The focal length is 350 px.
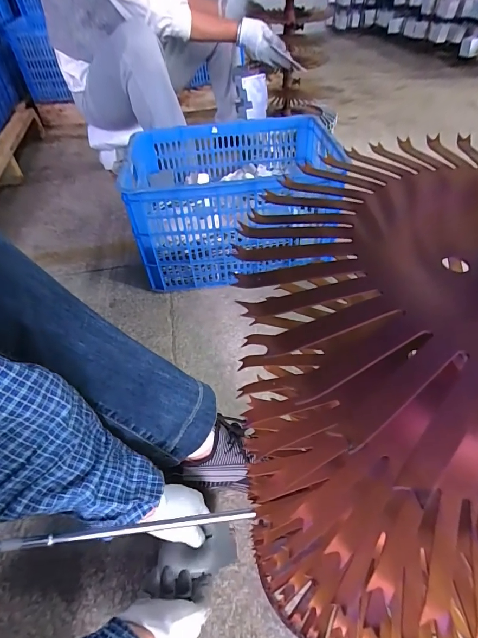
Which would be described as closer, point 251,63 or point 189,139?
point 189,139

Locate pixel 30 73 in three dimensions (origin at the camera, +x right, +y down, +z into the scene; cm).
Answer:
(-88.9, -102.9, 162.8)

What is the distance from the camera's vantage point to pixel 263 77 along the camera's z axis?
1105 mm

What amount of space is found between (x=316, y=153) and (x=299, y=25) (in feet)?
1.32

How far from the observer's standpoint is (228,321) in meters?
0.80

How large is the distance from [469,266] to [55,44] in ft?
4.42

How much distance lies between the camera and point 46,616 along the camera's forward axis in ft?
1.40

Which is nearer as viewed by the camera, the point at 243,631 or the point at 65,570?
the point at 243,631

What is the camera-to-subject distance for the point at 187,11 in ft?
2.96

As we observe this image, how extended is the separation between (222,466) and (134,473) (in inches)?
6.06

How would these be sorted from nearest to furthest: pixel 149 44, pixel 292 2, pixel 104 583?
1. pixel 104 583
2. pixel 149 44
3. pixel 292 2

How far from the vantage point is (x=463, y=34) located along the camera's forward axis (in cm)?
213.6

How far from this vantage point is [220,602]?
0.43 meters

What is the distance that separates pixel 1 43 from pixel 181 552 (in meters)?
2.00

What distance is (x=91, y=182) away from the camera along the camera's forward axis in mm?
1332

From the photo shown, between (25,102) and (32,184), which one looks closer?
(32,184)

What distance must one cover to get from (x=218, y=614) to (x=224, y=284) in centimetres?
66.4

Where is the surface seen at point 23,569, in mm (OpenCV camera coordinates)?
(-305, 355, 467)

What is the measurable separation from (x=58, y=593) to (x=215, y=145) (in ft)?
3.29

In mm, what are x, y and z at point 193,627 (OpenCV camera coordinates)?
(-49, 331, 346)

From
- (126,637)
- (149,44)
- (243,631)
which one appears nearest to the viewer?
(126,637)

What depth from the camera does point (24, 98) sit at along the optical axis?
1659 mm

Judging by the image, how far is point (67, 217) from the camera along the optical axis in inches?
46.44
